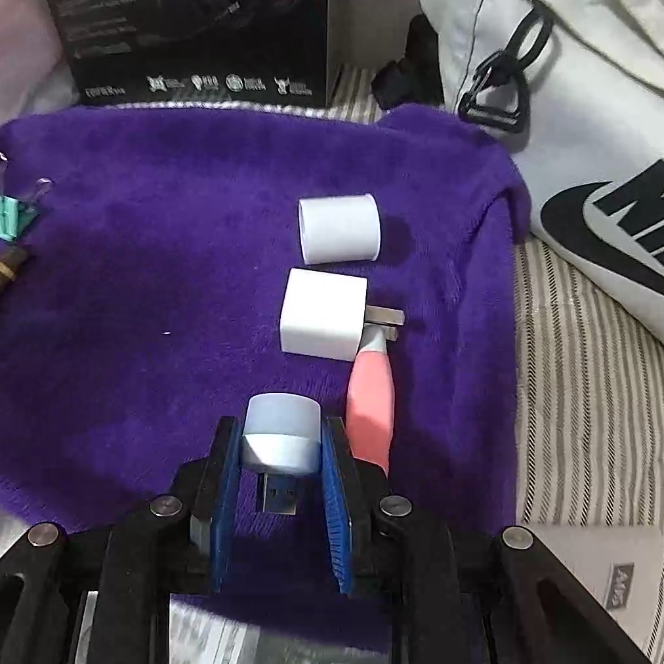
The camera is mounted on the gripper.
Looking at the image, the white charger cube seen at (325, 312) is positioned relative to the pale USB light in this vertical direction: up.
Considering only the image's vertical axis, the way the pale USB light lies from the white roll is down.
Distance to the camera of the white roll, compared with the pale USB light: farther.
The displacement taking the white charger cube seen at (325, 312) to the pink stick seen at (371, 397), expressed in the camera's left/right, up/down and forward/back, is 0.6 inches to the right, 1.1 inches down and 0.2 inches back.
